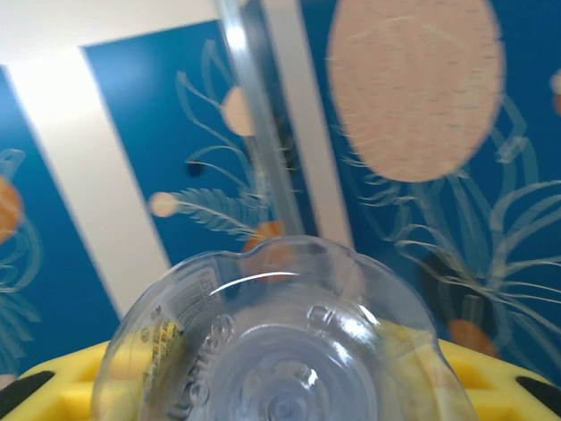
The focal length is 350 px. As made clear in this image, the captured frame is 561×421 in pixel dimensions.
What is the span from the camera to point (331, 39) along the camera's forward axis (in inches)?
16.98

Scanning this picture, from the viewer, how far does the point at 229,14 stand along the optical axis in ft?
2.14

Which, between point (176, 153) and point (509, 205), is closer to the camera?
point (509, 205)

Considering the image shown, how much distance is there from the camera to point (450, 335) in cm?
42.0

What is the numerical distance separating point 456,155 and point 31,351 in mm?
781

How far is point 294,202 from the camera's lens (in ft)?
2.47

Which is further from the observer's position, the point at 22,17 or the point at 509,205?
the point at 22,17

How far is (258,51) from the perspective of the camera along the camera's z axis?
25.29 inches

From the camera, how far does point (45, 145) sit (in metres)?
0.60

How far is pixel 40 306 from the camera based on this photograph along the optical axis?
2.114 ft

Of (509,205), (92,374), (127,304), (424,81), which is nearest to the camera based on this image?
(92,374)

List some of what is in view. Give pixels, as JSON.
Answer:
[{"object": "clear bottle", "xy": [279, 353]}]

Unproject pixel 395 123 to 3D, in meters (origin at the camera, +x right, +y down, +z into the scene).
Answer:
(0.124, -0.094, 0.381)

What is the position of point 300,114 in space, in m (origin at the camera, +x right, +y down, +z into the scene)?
(0.033, -0.158, 0.582)

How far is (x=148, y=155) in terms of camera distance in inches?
26.15

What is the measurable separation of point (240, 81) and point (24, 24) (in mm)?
365

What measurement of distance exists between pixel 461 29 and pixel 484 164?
111 millimetres

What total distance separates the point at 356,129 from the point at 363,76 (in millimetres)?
68
